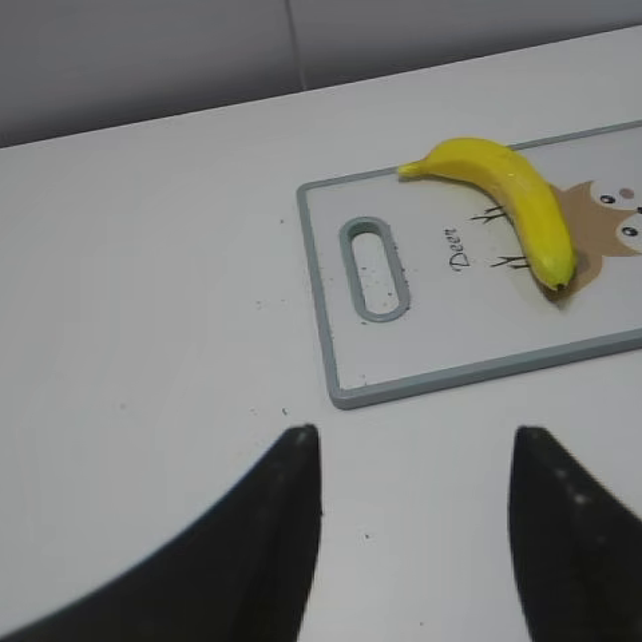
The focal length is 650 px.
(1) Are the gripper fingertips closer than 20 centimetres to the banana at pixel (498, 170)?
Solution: No.
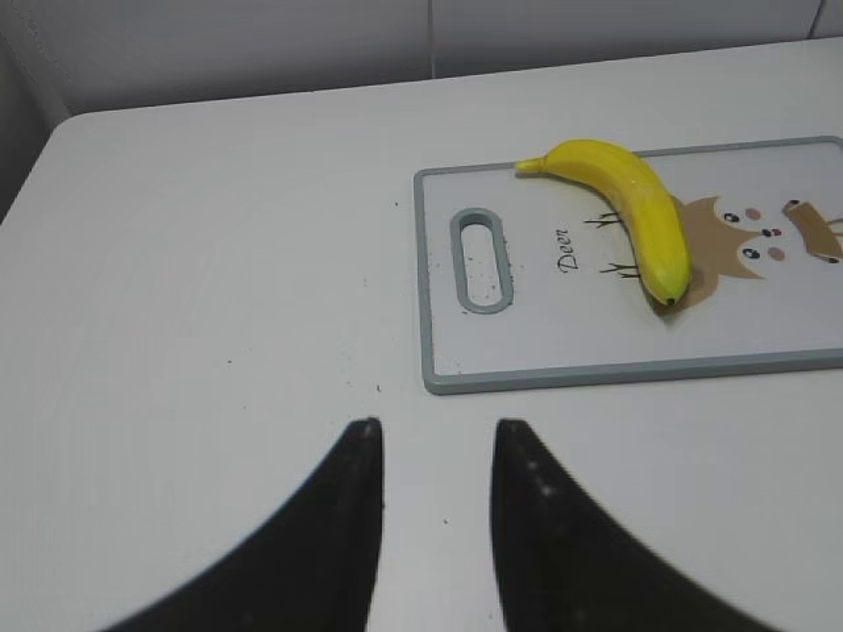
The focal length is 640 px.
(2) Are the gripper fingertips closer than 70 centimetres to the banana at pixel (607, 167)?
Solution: Yes.
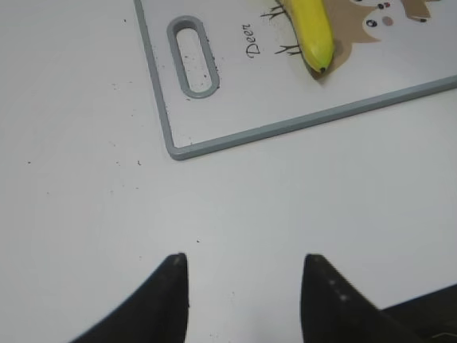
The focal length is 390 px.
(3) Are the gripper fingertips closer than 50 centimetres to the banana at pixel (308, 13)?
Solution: Yes.
